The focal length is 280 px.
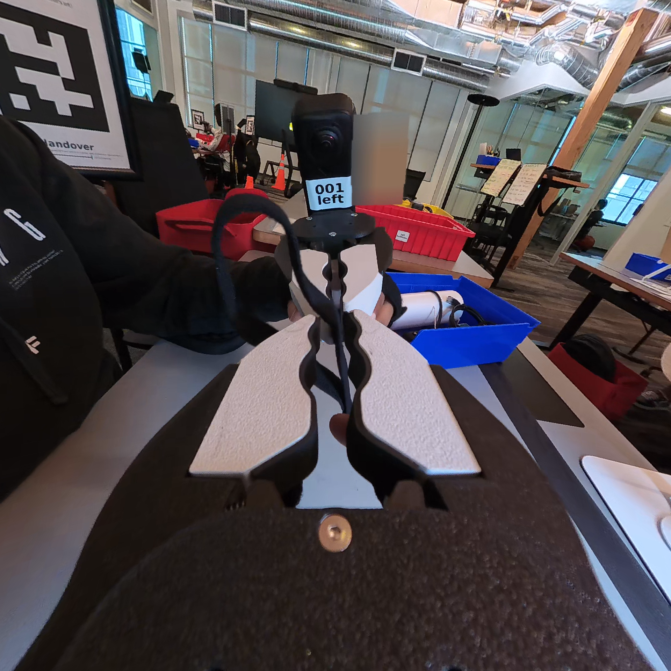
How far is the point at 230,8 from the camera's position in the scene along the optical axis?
4.72 meters

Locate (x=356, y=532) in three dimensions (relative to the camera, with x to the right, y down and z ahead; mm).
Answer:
(4, 35, 50)

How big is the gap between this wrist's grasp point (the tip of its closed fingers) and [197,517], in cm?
10.3

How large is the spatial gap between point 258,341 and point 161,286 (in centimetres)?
31.2

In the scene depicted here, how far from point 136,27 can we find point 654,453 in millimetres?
8555

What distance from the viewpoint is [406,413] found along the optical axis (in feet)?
0.25

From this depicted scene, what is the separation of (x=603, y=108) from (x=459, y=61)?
2852 mm

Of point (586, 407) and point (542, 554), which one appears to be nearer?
point (542, 554)

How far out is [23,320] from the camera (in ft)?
0.89

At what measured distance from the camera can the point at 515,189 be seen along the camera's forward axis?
7.991ft

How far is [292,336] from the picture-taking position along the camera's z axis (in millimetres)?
109

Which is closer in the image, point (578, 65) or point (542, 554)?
point (542, 554)

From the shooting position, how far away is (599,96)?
10.542ft

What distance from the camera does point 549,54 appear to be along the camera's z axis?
384.1cm

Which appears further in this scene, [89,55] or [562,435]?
[89,55]

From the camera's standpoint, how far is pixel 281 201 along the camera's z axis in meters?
4.54

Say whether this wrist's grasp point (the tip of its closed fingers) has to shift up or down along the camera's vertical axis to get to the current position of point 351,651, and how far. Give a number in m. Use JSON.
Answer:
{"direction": "down", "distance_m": 0.051}

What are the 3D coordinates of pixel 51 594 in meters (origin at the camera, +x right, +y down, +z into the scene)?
(-0.198, 0.180, 0.196)

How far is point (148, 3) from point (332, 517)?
317.10 inches

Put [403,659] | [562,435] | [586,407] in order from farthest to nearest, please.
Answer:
[586,407]
[562,435]
[403,659]

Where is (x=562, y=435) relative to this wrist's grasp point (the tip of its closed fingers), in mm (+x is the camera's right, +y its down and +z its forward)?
(347, 162, 286)

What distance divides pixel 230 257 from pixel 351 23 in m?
5.63

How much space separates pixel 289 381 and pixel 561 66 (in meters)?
6.22

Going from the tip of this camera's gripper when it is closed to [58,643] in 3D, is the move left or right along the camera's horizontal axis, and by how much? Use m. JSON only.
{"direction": "left", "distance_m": 0.040}

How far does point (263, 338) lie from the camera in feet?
0.47

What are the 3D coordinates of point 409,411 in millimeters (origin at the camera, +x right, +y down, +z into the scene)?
(20, 21, 77)

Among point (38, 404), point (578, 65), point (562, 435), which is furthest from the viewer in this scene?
point (578, 65)
